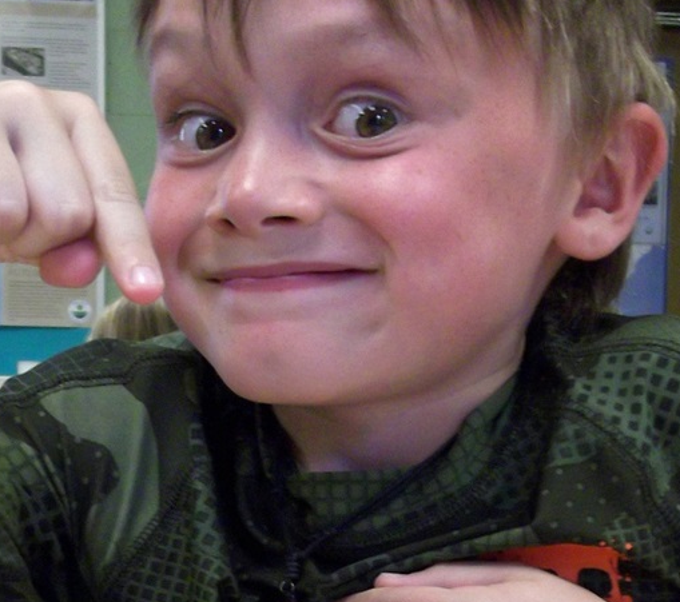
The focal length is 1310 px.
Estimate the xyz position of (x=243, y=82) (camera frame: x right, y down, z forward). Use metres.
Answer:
(-0.05, -0.12, 0.73)

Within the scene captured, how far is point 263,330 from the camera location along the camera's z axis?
28.5 inches

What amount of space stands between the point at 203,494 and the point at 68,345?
2535mm

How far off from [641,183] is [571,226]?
0.26ft

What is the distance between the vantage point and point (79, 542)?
877mm

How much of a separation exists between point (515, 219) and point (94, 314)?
2.66 metres

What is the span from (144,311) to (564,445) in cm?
90

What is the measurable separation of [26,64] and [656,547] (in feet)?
9.16

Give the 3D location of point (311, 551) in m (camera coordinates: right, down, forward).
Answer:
(-0.02, 0.16, 0.84)

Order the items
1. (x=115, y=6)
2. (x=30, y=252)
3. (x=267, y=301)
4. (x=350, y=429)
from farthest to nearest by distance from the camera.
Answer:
(x=115, y=6)
(x=350, y=429)
(x=267, y=301)
(x=30, y=252)

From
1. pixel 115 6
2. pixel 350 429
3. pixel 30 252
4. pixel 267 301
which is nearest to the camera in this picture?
pixel 30 252

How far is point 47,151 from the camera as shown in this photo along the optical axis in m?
0.62

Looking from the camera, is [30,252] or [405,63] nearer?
[30,252]

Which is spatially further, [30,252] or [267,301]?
[267,301]

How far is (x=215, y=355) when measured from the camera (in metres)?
0.75

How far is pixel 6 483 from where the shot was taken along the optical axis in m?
0.84

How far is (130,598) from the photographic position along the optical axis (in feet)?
2.79

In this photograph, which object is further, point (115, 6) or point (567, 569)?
point (115, 6)

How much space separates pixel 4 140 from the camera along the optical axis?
630 millimetres

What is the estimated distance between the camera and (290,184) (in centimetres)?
71

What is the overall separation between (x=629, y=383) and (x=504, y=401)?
0.27 feet

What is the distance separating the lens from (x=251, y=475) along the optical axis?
0.88 meters

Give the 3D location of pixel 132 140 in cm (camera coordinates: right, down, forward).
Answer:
(-52, -40, 333)
